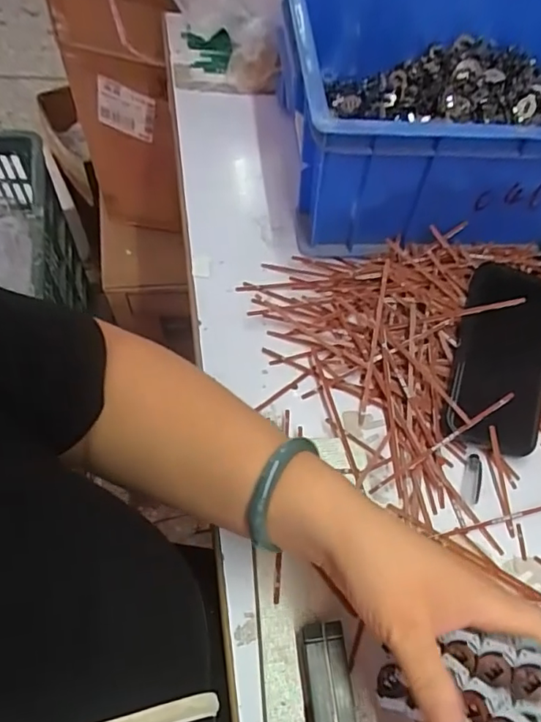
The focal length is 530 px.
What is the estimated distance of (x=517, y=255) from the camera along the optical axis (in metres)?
0.51

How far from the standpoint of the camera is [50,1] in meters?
0.78

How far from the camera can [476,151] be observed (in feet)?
1.47

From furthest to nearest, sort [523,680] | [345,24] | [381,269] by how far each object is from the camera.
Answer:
1. [345,24]
2. [381,269]
3. [523,680]

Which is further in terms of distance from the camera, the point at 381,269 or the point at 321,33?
the point at 321,33

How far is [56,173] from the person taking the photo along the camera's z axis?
1515 millimetres

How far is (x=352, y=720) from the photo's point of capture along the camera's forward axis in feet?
0.91

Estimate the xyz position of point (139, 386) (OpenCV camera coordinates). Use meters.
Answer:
(-0.075, 0.020, 0.332)

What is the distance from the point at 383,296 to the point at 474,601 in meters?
0.30

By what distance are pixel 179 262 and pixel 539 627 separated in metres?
0.88

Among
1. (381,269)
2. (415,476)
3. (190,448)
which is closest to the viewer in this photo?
(190,448)

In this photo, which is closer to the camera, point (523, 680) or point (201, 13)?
point (523, 680)

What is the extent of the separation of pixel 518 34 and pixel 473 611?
2.094 feet

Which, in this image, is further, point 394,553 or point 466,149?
point 466,149

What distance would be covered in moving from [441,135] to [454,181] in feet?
0.17

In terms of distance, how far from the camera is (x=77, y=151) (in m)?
1.45

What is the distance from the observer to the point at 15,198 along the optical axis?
49.27 inches

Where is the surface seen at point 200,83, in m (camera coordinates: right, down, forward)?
(-0.066, -0.284, 0.671)

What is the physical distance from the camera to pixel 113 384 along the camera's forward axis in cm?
33.2

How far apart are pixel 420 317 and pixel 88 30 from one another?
1.924ft

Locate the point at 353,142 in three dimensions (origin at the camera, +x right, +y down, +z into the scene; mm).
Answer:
(66, -152, 432)

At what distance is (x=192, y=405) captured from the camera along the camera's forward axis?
328 millimetres

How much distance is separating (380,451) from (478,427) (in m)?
0.09
